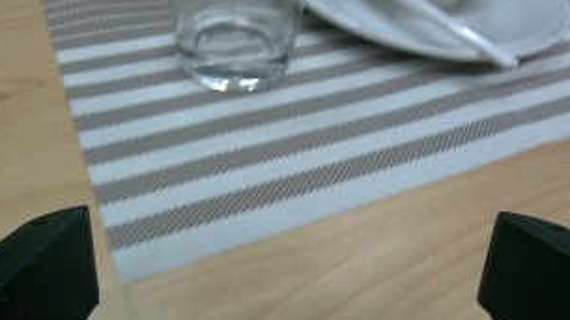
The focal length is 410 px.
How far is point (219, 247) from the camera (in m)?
0.157
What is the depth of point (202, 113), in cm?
20.1
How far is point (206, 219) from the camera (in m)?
0.164
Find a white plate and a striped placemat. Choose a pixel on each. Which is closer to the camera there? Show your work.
White plate: at (522, 15), depth ≈ 26.9 cm
Striped placemat: at (219, 169), depth ≈ 18.0 cm
Depths: 18.0 < 26.9
Closer to the camera: striped placemat
